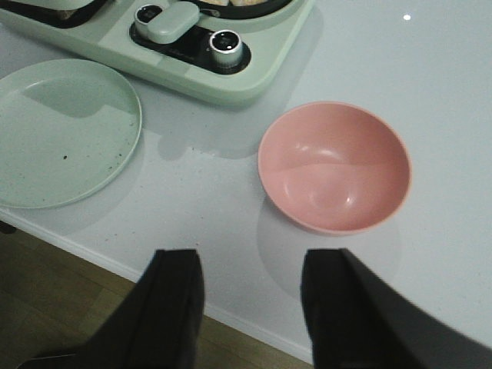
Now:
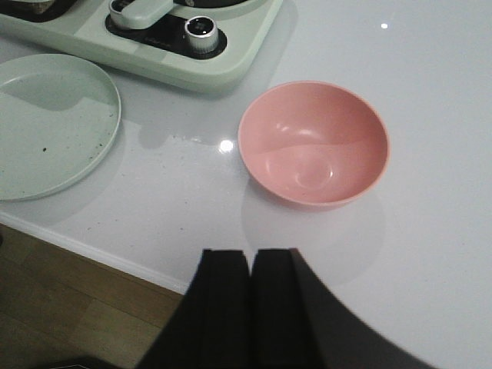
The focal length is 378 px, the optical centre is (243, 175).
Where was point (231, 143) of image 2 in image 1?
[249, 158]
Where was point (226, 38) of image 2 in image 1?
[250, 52]
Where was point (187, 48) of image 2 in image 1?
[211, 62]
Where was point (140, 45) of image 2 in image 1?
[163, 57]
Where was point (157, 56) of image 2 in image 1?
[180, 69]
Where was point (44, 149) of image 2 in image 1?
[64, 157]
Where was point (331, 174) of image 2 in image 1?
[350, 197]
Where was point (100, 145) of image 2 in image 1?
[119, 155]
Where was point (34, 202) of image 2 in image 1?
[53, 210]
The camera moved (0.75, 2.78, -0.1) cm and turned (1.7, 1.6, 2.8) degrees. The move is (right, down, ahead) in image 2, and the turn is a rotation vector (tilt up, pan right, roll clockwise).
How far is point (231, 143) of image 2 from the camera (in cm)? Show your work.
In image 1: (249, 158)
Lens distortion: small
Corrected for the turn = (249, 158) rotated by (-1.7, -1.6, -2.8) degrees = (238, 169)
Disparity in y = 169 − 143 = 26 px
Pixels from centre = 169 − 175 = -6 px
Depth = (focal length × move down − pixels from centre × move ahead) / disparity = (378 × 2.78 − (-6) × (-0.1)) / 26 = (1050.84 − 0.6) / 26 = 1050.24 / 26 = 40.4 cm
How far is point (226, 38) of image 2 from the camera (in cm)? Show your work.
In image 1: (250, 52)
Lens distortion: small
Corrected for the turn = (250, 52) rotated by (-1.7, -1.6, -2.8) degrees = (234, 64)
Disparity in y = 64 − 38 = 26 px
Pixels from centre = 64 − 175 = -111 px
Depth = (focal length × move down − pixels from centre × move ahead) / disparity = (378 × 2.78 − (-111) × (-0.1)) / 26 = (1050.84 − 11.1) / 26 = 1039.74 / 26 = 40.0 cm
